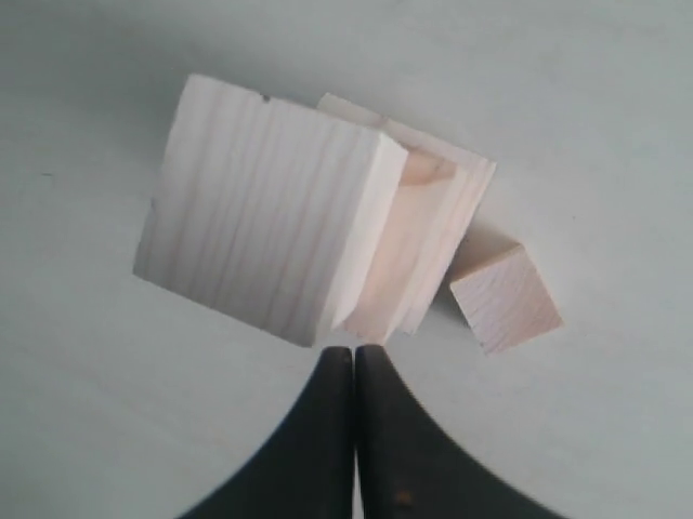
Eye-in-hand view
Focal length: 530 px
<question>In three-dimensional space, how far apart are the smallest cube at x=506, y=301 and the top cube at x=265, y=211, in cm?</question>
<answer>approximately 16.3 centimetres</answer>
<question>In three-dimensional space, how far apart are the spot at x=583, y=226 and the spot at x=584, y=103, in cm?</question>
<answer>approximately 6.2 centimetres</answer>
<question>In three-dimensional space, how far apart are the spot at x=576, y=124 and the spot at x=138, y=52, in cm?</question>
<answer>approximately 25.7 centimetres</answer>
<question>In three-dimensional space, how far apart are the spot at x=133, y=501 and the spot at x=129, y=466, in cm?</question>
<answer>approximately 2.4 centimetres</answer>
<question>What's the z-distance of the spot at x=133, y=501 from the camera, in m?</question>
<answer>approximately 0.356 metres</answer>
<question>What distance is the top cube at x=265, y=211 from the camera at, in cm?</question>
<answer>approximately 11.8 centimetres</answer>
